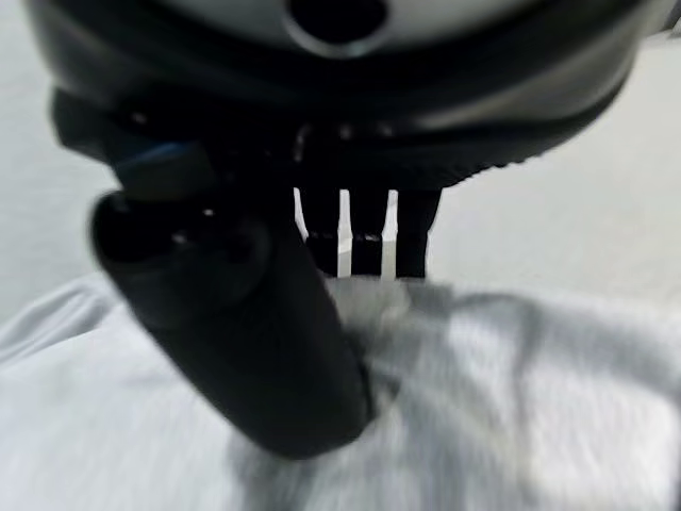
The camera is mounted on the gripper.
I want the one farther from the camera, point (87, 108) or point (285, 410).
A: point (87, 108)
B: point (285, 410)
B
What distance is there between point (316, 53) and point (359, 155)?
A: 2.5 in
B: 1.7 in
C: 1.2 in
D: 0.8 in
D
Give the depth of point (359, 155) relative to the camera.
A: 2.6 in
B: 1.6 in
A
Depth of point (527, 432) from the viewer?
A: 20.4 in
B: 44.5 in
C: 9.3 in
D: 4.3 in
D
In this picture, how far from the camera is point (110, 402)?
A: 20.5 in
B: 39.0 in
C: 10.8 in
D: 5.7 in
D
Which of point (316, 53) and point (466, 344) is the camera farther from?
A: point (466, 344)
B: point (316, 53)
A
